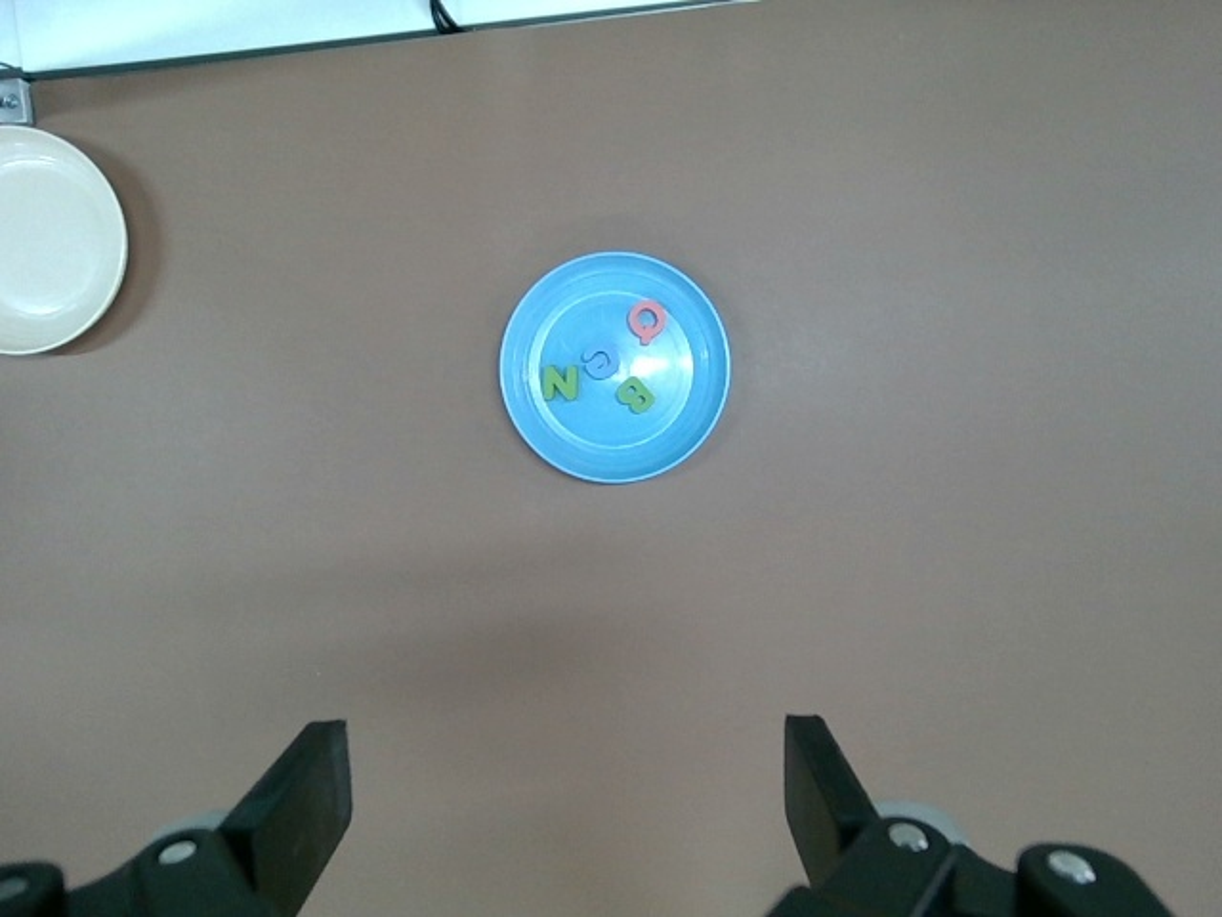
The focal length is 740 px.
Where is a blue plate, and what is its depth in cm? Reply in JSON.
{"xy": [613, 348], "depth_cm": 65.1}
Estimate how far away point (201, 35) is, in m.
0.66
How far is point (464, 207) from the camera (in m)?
0.66
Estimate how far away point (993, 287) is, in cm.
64.3
